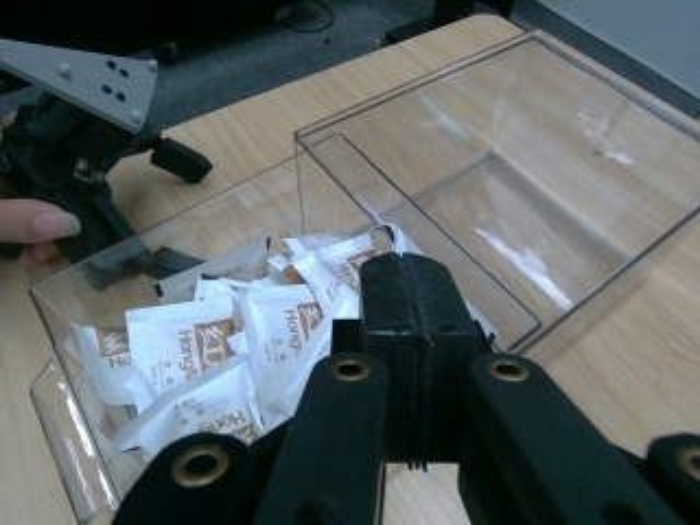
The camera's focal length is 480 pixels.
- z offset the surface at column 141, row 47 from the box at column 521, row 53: 109 cm
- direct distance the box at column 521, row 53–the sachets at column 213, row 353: 27 cm
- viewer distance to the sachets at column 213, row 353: 23 cm
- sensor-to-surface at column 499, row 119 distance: 37 cm
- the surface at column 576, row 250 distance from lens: 34 cm
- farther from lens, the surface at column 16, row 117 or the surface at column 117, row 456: The surface at column 16, row 117
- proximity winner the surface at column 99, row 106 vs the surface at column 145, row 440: The surface at column 145, row 440
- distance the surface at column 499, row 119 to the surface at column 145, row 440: 32 cm
